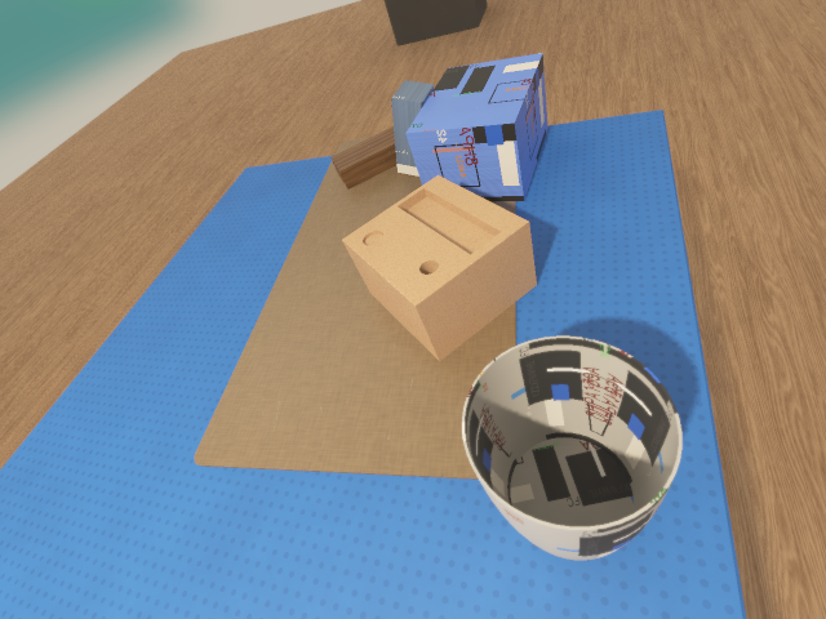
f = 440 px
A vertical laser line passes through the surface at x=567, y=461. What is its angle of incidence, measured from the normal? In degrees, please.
~0°
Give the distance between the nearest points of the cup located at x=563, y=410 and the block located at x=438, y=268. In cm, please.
~9.1 cm
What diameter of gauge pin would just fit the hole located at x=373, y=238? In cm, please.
~1.8 cm
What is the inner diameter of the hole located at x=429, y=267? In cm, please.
~1.4 cm
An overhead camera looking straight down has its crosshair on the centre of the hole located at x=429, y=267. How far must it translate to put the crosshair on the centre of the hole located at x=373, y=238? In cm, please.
~6.8 cm
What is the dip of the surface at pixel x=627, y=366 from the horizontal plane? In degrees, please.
~89°
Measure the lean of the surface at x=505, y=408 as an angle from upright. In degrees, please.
~5°
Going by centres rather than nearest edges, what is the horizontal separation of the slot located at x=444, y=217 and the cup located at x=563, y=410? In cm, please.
~20.6 cm
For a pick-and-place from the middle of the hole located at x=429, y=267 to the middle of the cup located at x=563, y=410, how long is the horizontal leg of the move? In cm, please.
~16.0 cm
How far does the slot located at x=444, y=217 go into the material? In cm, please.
~0.9 cm
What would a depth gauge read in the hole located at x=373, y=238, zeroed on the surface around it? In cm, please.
~0.3 cm
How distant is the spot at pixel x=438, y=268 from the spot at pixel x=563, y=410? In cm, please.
~12.8 cm
